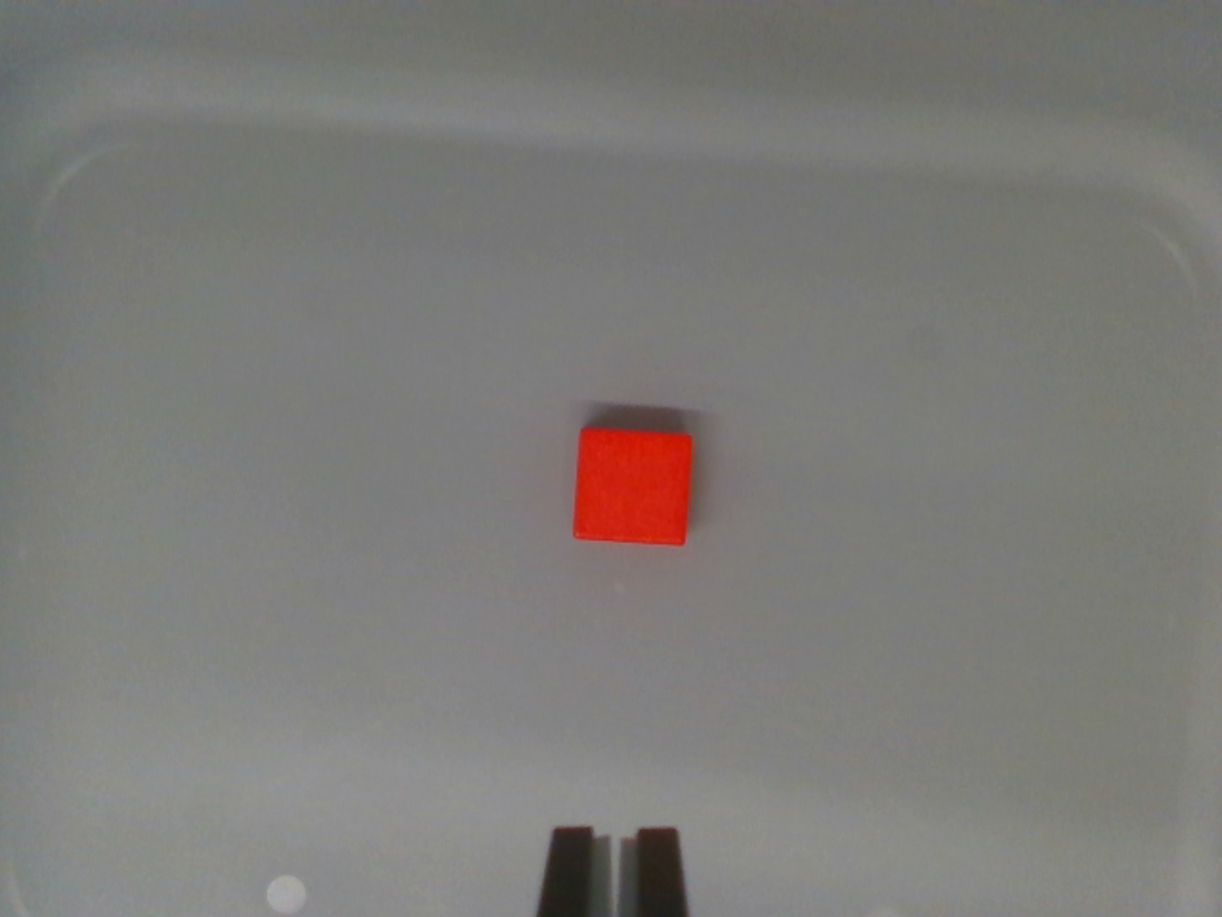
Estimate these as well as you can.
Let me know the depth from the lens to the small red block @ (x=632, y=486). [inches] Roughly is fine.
18 in
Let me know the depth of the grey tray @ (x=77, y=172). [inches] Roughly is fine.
18 in
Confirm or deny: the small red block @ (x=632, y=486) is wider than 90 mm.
no
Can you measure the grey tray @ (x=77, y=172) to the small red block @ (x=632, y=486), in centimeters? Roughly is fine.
25 cm
